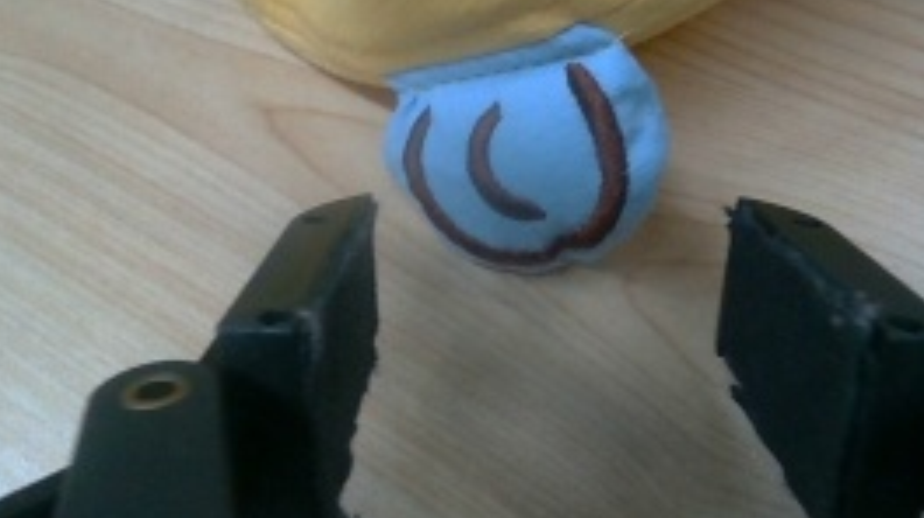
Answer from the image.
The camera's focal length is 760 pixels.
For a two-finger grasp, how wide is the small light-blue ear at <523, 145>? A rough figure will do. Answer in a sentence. The real width of the small light-blue ear at <523, 145> is roughly 4 cm.
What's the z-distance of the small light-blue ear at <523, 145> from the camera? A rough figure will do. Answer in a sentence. Relative to the camera, the small light-blue ear at <523, 145> sits at a depth of 11 cm.
